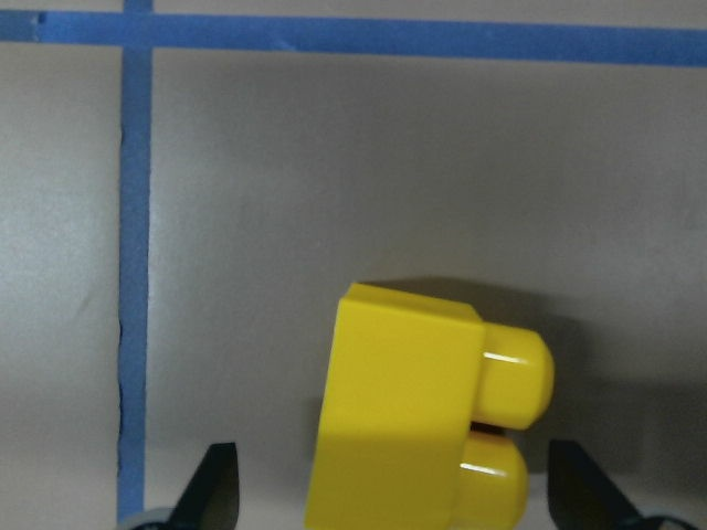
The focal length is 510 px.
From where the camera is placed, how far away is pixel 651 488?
0.505 ft

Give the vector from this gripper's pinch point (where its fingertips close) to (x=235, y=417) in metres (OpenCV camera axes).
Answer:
(-0.052, -0.008, 0.007)

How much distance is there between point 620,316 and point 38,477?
0.20 meters

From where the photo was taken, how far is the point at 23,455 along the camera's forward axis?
17.8 centimetres

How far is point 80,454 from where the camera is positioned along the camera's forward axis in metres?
0.18

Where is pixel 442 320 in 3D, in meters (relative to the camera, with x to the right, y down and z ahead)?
(0.021, 0.014, 0.127)

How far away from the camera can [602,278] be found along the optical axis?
149 mm

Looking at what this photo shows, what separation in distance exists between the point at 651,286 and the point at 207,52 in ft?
0.49

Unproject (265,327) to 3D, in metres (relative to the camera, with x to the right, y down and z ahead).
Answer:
(-0.030, 0.020, 0.163)

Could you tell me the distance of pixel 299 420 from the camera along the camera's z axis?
0.543 feet

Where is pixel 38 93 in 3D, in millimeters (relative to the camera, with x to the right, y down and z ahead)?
(-103, -55, 163)

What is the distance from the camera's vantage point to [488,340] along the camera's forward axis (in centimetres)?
13.5

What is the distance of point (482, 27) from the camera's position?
0.15m

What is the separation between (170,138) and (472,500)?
13.7 cm

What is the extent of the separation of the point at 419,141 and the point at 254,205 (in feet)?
0.18

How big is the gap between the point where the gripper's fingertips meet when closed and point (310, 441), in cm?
2.8

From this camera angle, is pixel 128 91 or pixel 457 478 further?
pixel 128 91

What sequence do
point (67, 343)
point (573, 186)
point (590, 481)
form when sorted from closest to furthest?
point (590, 481) → point (573, 186) → point (67, 343)

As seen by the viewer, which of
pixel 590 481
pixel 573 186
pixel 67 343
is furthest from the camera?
pixel 67 343

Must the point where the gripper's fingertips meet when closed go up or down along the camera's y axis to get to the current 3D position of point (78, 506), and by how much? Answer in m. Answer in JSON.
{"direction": "down", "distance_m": 0.027}

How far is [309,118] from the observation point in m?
0.15

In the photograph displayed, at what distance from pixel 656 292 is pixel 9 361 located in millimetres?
210

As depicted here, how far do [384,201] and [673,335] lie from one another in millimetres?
93

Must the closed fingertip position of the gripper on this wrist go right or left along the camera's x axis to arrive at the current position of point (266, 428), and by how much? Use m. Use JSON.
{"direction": "left", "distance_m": 0.042}

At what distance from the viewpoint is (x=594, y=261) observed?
14.9cm

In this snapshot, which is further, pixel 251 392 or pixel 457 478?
pixel 251 392
